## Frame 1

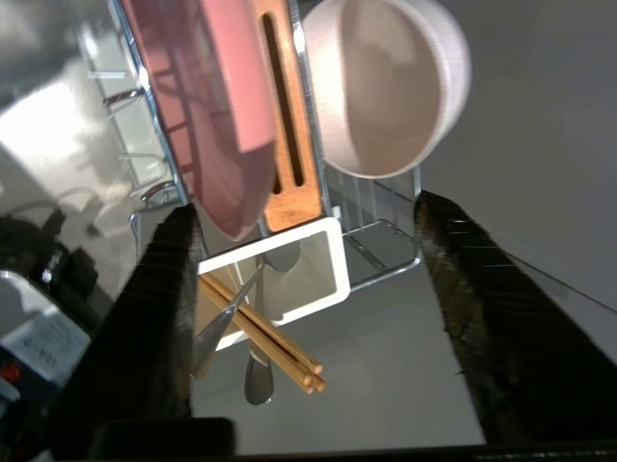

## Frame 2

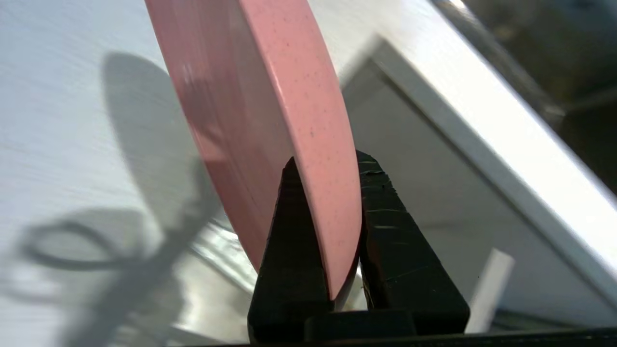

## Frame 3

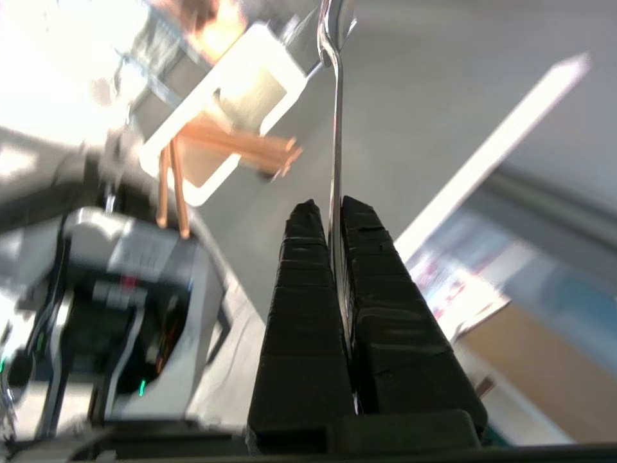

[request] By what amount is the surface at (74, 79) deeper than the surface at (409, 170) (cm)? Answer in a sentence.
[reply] It's 33.3 cm deeper.
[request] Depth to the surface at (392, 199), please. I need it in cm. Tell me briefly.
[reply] 37.1 cm, roughly.
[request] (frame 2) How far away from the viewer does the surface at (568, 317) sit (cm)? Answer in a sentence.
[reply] I'd say 56.9 cm.
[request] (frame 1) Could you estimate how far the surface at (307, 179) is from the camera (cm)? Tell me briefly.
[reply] Approximately 30.7 cm.
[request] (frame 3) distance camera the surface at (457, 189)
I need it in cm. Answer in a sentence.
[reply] It's about 33.9 cm away.
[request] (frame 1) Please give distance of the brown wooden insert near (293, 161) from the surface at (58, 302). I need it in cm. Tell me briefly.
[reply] About 48.8 cm apart.
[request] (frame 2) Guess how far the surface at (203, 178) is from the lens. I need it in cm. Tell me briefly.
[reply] About 29.9 cm from the camera.
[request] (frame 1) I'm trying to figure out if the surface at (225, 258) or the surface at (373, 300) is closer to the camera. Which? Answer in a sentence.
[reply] That would be the surface at (225, 258).
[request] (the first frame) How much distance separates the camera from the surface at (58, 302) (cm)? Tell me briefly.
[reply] 59.1 cm, roughly.
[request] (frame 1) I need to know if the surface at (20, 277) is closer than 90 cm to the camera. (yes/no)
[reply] Yes.
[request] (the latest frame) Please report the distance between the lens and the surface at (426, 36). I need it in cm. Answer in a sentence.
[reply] That's 45.4 cm.
